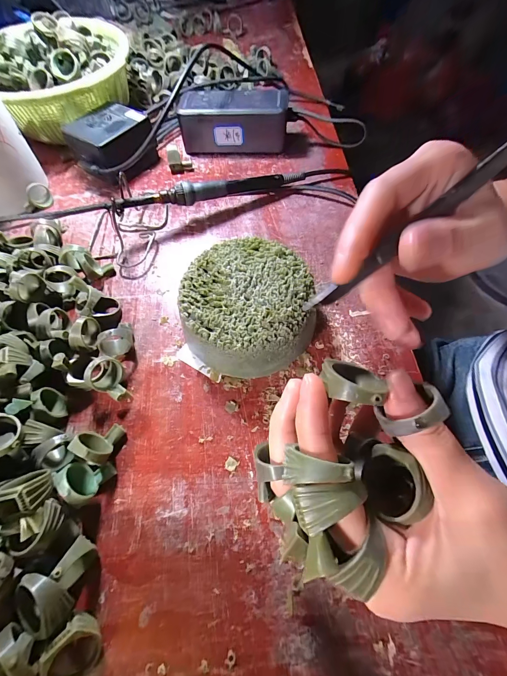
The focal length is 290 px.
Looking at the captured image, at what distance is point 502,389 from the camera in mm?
294

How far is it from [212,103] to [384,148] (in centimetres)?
146.4

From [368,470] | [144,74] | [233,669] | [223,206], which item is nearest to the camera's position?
[368,470]

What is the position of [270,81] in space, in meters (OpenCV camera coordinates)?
(0.023, -0.368, 0.403)

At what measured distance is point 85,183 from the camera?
349 mm

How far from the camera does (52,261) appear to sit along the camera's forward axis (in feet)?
0.881

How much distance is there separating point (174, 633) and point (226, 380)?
143mm

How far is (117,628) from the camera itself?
0.161 m

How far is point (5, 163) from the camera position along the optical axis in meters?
0.285

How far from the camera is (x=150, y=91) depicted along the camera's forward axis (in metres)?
0.409

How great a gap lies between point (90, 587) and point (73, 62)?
0.506m

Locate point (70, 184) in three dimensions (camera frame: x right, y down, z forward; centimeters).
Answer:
(-23.0, -19.3, 35.0)

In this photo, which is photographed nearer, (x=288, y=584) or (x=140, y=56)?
(x=288, y=584)

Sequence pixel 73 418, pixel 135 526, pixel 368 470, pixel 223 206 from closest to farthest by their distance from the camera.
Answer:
1. pixel 368 470
2. pixel 135 526
3. pixel 73 418
4. pixel 223 206

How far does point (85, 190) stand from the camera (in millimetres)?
341

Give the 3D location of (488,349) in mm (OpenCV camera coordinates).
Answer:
(255, 11, 322)

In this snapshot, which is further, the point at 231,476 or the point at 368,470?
the point at 231,476

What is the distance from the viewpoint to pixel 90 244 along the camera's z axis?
0.977 feet

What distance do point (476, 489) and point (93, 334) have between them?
25.8 centimetres

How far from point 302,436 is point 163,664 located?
0.493ft

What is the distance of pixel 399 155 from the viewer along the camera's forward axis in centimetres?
147.0

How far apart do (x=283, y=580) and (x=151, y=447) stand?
0.367ft
